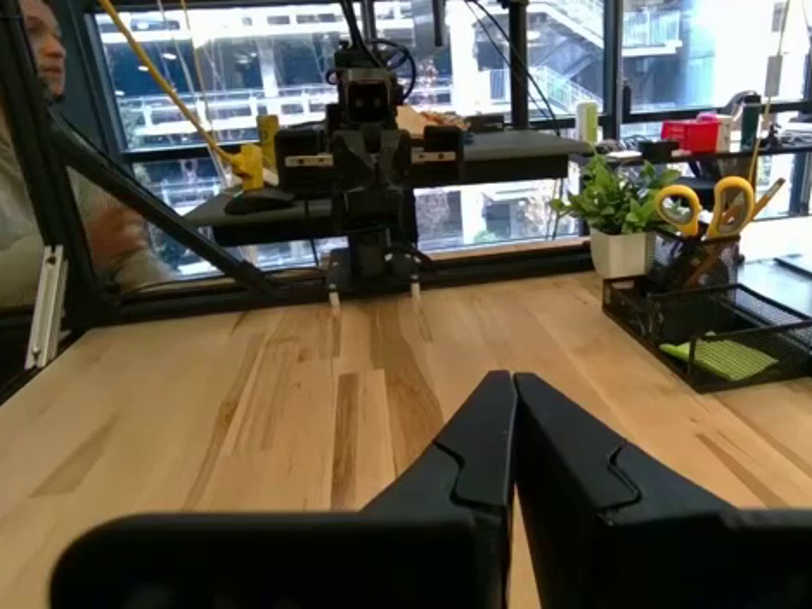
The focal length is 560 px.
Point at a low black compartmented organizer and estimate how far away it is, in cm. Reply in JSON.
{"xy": [724, 334], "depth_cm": 46.6}
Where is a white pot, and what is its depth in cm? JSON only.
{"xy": [620, 251], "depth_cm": 71.5}
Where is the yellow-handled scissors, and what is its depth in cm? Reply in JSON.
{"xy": [686, 220], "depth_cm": 56.9}
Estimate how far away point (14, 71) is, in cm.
60.0
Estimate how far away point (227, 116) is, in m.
3.187
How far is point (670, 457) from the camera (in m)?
0.397
